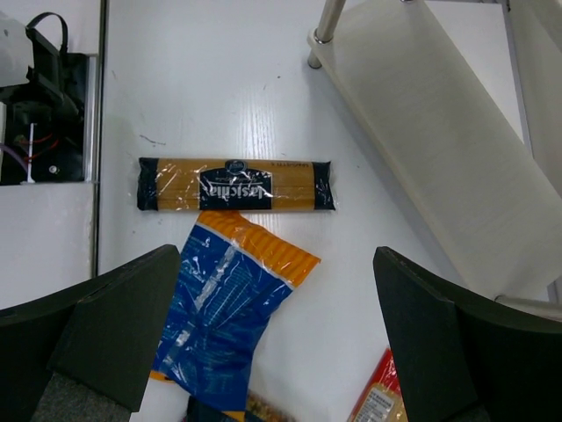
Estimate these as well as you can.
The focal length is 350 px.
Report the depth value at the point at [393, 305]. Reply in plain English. Estimated at 12.0 centimetres.
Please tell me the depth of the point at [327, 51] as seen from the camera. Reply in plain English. Around 50.7 centimetres.
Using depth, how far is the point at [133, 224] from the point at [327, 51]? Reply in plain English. Around 38.2 centimetres, point to point.
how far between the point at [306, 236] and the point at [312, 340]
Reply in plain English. Roughly 15.3 centimetres in a straight line.
